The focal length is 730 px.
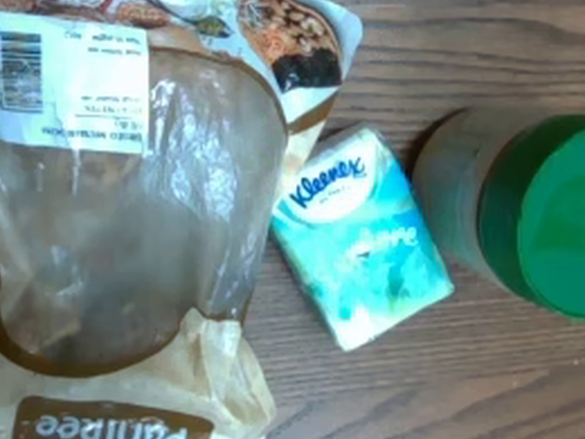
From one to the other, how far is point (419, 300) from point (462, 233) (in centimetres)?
3.7

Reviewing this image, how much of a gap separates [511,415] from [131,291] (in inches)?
7.80

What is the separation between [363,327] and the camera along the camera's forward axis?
0.933 feet

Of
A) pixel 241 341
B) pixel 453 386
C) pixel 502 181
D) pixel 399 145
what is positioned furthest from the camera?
pixel 453 386

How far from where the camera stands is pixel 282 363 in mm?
311

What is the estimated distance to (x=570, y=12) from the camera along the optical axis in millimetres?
313

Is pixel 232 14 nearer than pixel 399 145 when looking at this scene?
Yes

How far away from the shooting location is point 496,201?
24.2 cm

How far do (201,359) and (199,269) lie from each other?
0.032 meters

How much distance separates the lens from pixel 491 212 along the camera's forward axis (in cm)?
24.4

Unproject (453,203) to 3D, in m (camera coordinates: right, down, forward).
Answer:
(0.058, -0.005, 0.266)

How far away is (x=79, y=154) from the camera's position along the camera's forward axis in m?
0.228

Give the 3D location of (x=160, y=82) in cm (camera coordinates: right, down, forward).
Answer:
(-4.1, -4.2, 22.6)

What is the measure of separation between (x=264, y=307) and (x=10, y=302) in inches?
3.99

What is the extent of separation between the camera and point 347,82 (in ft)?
0.965

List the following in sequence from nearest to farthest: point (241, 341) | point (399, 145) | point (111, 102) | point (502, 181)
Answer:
point (111, 102), point (502, 181), point (241, 341), point (399, 145)

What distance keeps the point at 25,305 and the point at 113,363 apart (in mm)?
39

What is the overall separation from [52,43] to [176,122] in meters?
0.044

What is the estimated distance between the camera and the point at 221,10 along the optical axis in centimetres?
23.8

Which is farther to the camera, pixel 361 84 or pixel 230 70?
pixel 361 84

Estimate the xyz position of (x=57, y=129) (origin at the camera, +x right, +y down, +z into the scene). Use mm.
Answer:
(-72, -27, 222)

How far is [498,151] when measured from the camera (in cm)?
25.2

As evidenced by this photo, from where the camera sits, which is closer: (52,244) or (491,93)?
(52,244)
